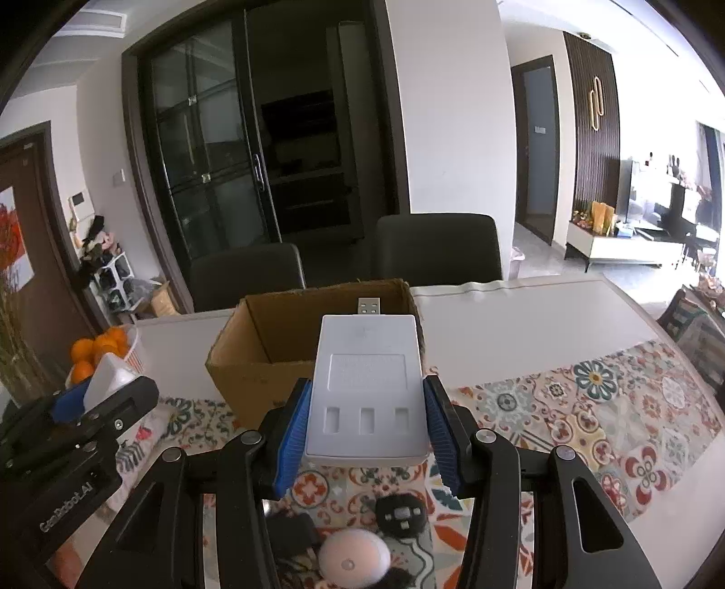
### Camera-wise, the box at pixel (x=272, y=345) or the black round remote at pixel (x=401, y=514), which is closer?
The black round remote.

### Tell me which of the grey USB charger block at pixel (x=367, y=385) and the surface at (x=306, y=196) sits nearer to the lens.
The grey USB charger block at pixel (x=367, y=385).

### how much deeper in the frame is the surface at (x=519, y=218) than the patterned runner at pixel (x=589, y=408)
In metres, please.
~2.801 m.

### Tell me the distance from the camera to the surface at (x=320, y=205). In metres, please.
~3.096 m.

### what is distance of the surface at (x=371, y=421) to the camera
In metres, please.
~0.102 m.

